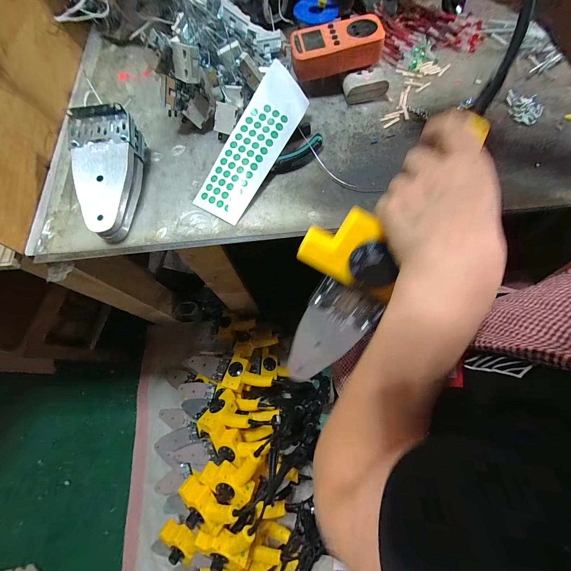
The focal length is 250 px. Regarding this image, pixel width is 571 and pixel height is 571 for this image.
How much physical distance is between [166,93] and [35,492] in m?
1.342

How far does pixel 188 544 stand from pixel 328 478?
823mm

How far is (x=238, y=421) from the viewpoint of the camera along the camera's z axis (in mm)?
696

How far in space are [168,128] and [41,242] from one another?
9.22 inches

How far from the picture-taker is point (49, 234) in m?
0.326

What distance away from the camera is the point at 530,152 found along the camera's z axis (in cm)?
35.6

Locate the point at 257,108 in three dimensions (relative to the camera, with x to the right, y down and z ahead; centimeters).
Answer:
(-3.7, -23.6, 33.8)

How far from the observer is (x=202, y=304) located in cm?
101.2

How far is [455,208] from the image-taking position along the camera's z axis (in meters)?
0.166

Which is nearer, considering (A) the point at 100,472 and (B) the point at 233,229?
(B) the point at 233,229

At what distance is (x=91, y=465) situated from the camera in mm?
927

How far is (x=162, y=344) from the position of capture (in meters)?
1.042

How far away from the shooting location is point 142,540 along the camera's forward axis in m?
0.847

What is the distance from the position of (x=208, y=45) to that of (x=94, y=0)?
0.829 ft

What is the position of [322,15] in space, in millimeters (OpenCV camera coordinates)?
(56, -407, 382)

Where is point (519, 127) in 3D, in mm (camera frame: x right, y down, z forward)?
(337, -227, 366)

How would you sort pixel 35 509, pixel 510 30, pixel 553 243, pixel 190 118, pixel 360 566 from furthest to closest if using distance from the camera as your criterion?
pixel 35 509, pixel 510 30, pixel 190 118, pixel 553 243, pixel 360 566

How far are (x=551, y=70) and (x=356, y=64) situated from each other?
31.9 cm

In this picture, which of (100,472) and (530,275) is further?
(100,472)

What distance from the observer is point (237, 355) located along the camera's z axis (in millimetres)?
862

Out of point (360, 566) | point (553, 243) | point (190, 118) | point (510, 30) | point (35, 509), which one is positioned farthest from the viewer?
point (35, 509)

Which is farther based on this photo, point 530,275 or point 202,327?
point 202,327

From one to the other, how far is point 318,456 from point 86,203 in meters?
0.377
